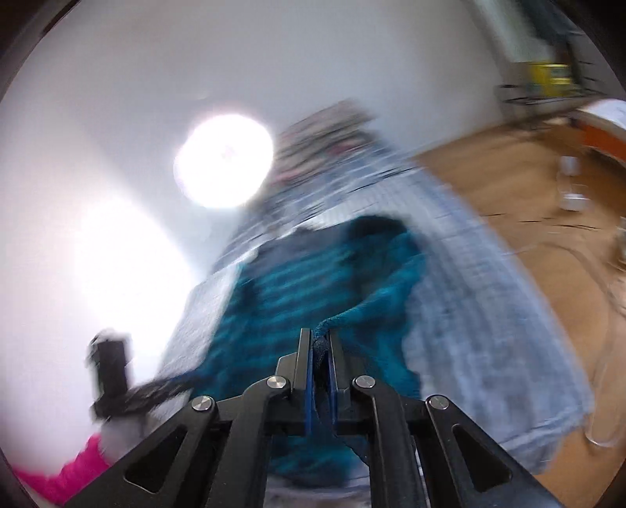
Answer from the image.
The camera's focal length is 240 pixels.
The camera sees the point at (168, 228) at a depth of 38.7 in.
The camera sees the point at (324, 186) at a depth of 39.9 in.
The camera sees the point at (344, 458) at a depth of 8.5 in.
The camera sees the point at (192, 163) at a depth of 31.4 in.
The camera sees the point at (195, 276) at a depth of 41.8 in.
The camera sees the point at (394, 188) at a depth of 25.5 in.
